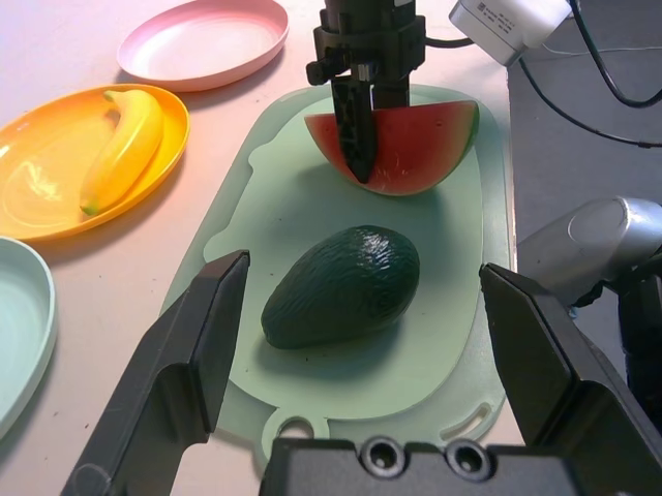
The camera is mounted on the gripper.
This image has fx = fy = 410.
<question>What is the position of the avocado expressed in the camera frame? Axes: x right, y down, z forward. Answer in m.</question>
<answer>0.009, 0.017, 0.194</answer>
